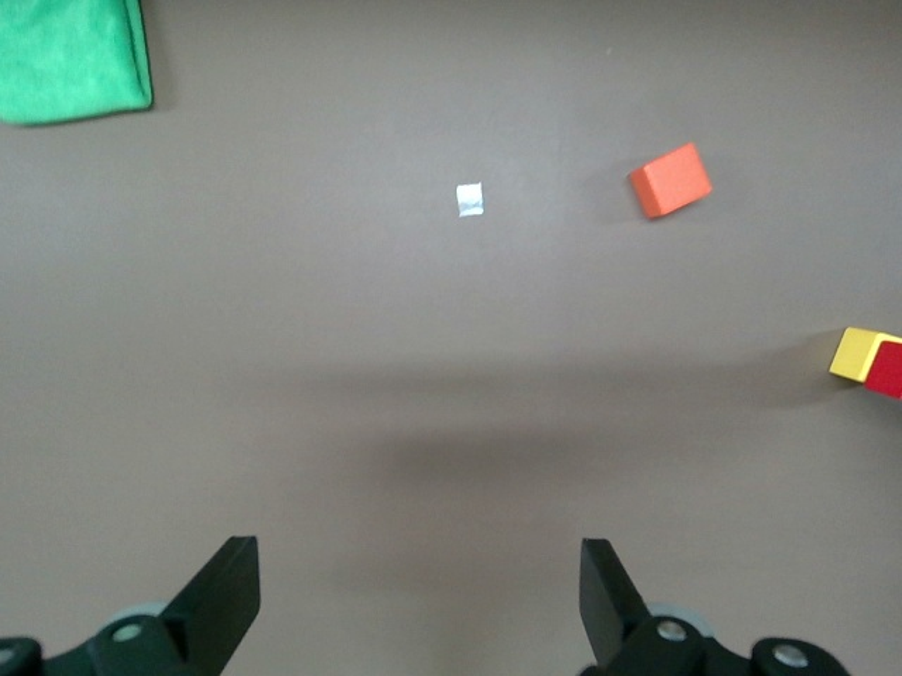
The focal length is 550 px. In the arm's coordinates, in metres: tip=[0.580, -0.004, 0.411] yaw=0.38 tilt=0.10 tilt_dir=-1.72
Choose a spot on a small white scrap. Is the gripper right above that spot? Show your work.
Small white scrap: pixel (472, 200)
Spot straight below the gripper: (465, 335)
Gap right in the image ≈ 0.009 m
Gap up in the image ≈ 0.139 m
Image right, in the arm's axes = (cos(yaw), sin(yaw)) = (cos(0.38), sin(0.38)) = (0.929, 0.371)
Image up, in the arm's axes = (-sin(yaw), cos(yaw)) = (-0.371, 0.929)
Move = gap right × image right + gap up × image up = 0.009 × (0.929, 0.371) + 0.139 × (-0.371, 0.929) = (-0.043, 0.132) m
Goal = tip + move = (0.580, -0.004) + (-0.043, 0.132) = (0.537, 0.128) m
Distance to move = √((-0.043)² + 0.132²) = 0.139 m
Lined up (within 0.02 m)? 0.139 ≥ 0.02, so no
